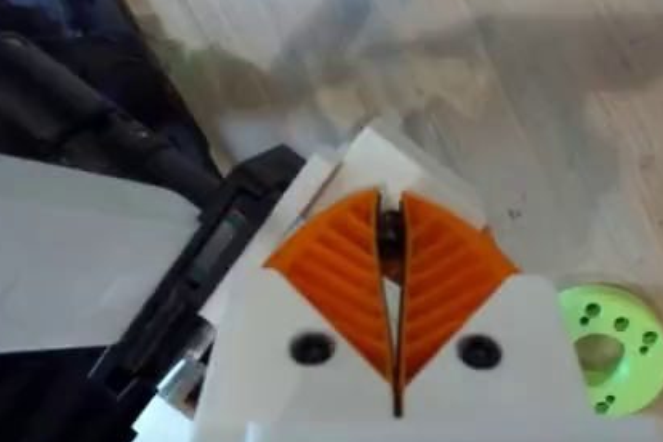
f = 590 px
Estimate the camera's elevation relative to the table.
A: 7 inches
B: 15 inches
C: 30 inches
B
